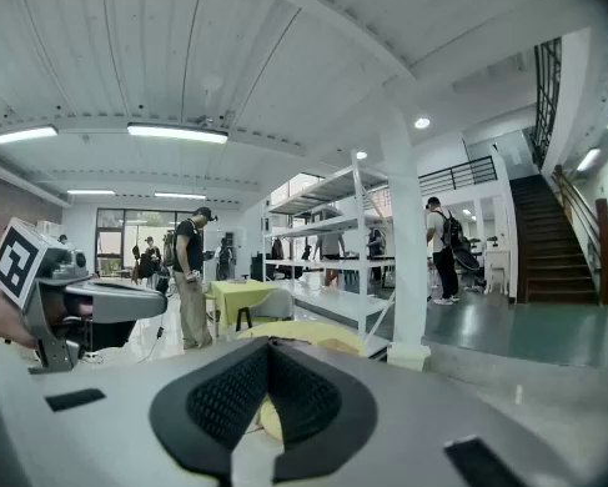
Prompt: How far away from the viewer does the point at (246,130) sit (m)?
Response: Roughly 2.28 metres from the viewpoint.

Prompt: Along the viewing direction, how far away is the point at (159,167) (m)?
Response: 2.79 metres, roughly.

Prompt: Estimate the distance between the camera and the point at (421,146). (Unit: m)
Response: The camera is 6.24 metres from the point at (421,146).

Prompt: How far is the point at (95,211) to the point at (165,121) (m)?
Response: approx 4.32 metres

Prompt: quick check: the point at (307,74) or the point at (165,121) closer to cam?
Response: The point at (307,74).

